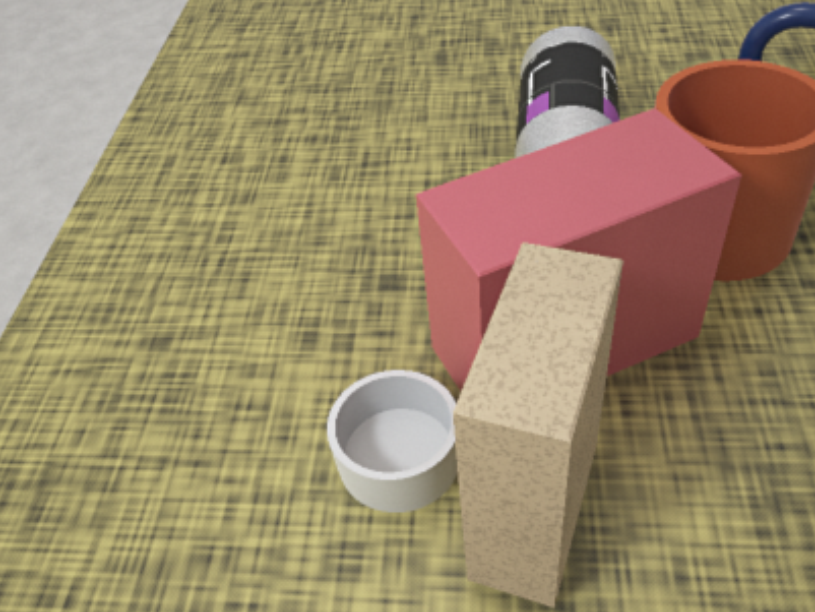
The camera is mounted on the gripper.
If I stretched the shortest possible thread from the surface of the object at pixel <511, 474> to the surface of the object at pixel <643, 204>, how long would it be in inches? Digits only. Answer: 0.2
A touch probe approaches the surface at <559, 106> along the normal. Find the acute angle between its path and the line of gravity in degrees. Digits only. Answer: 12
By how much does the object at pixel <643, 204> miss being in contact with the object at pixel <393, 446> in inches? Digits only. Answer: 0.4
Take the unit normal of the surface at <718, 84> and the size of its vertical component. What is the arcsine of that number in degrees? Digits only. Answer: 0
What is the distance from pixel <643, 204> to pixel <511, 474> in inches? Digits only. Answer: 3.8
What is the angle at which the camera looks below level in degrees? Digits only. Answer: 46
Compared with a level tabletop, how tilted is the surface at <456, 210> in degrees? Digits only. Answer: 0
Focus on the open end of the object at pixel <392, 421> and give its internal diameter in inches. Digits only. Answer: 1.5
